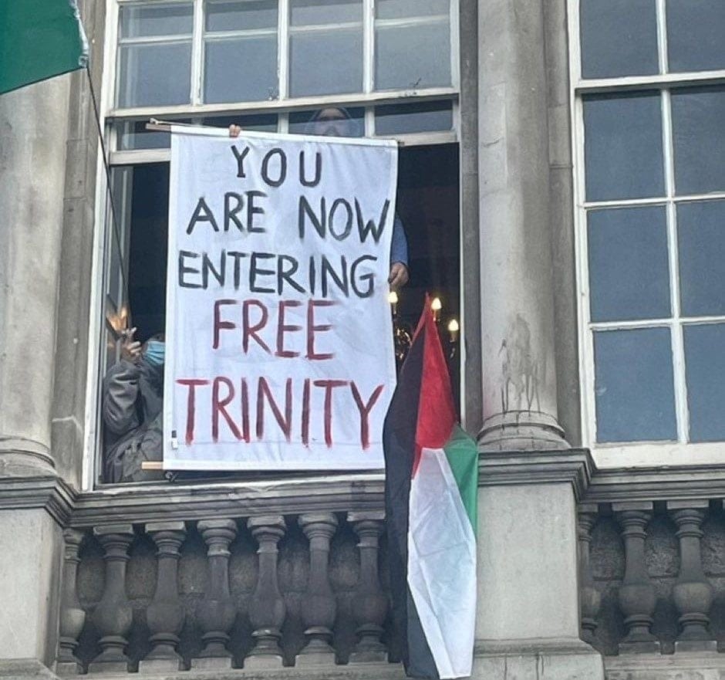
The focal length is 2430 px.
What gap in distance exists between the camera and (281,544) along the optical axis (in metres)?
13.8

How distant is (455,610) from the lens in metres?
12.9

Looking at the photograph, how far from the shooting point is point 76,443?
46.7 feet

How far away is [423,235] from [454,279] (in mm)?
380

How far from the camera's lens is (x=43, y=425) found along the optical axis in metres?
14.0

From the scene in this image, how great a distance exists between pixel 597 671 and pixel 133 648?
2.74 m

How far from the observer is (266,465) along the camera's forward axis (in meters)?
14.2

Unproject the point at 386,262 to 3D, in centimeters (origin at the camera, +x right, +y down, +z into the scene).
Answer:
(14, -46, 1466)

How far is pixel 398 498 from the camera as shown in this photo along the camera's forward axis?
13.2 metres

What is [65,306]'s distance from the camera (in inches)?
571

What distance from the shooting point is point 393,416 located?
1340 centimetres

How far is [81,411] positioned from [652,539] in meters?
3.45

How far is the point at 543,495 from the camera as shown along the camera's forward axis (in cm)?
1328

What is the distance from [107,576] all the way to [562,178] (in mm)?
3553

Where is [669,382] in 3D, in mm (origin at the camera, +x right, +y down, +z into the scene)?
(1772, 245, 14062)

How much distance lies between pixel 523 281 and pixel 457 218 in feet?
8.63

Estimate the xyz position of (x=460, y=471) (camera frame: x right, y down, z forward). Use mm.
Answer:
(536, 715, 13266)

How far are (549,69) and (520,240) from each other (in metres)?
1.31

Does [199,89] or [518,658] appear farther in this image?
[199,89]
